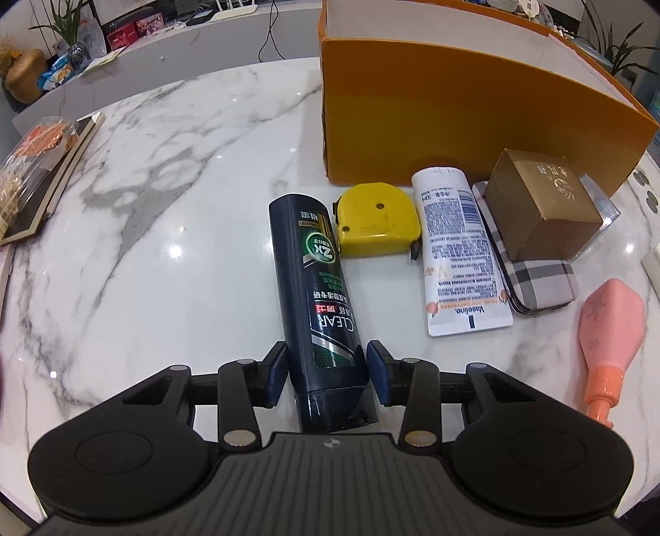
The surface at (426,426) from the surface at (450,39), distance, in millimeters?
about 390 mm
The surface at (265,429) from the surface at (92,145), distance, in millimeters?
about 412 mm
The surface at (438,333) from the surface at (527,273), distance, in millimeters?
about 69 mm
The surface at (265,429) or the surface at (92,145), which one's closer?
the surface at (265,429)
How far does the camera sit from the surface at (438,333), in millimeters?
about 165 mm
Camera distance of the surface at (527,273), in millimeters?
about 161 mm
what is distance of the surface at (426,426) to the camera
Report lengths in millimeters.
about 65 mm
